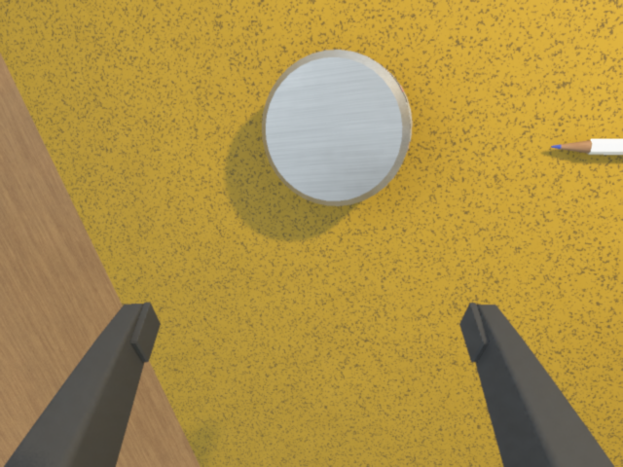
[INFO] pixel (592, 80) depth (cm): 20.9
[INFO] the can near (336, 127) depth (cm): 21.7
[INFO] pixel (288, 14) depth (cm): 23.8
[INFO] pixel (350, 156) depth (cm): 22.0
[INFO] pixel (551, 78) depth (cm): 21.3
